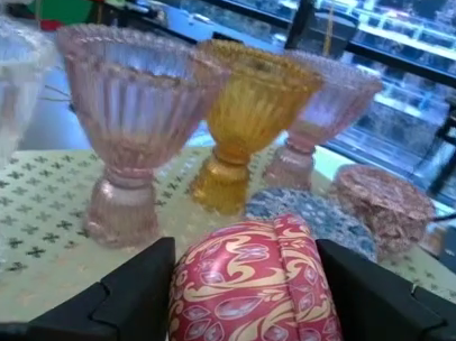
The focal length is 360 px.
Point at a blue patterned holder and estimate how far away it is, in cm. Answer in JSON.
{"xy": [335, 227], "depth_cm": 17.1}
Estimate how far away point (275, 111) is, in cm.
19.5
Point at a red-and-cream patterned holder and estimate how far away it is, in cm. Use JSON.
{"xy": [255, 329], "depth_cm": 7.6}
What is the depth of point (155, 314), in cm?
7.9
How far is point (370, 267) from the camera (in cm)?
8.5
